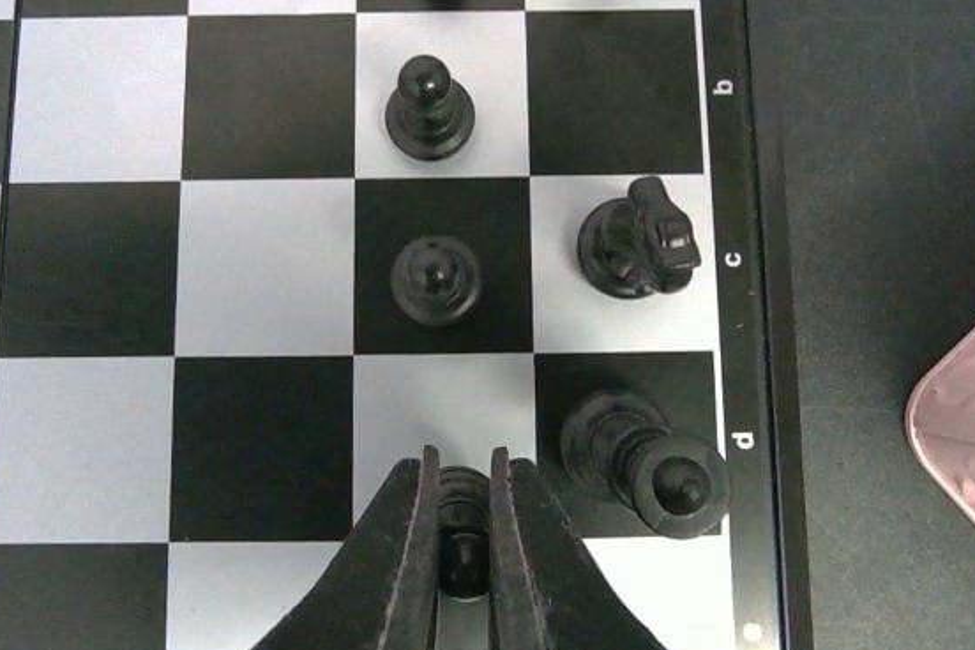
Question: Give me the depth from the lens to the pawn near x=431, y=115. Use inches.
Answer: The camera is 4in from the pawn near x=431, y=115.

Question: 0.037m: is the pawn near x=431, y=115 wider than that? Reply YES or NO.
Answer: NO.

